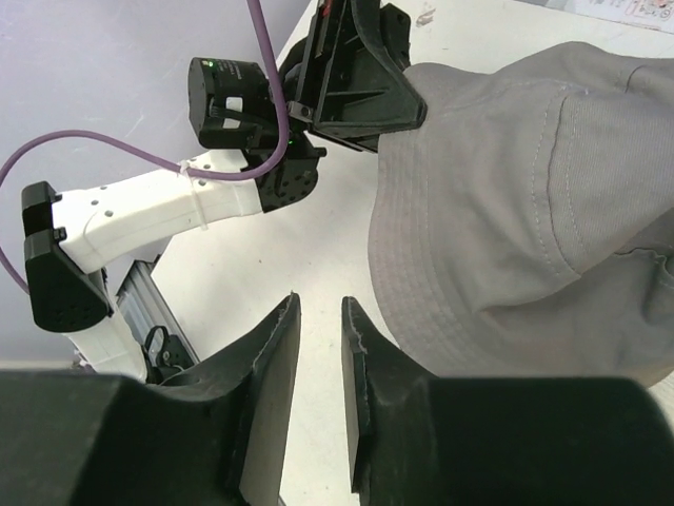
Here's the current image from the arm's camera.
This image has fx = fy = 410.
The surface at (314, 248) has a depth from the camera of 620 millimetres.
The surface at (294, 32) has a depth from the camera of 763 millimetres.
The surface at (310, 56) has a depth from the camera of 284 millimetres.
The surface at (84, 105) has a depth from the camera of 666 millimetres.
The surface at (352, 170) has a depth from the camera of 609 millimetres.
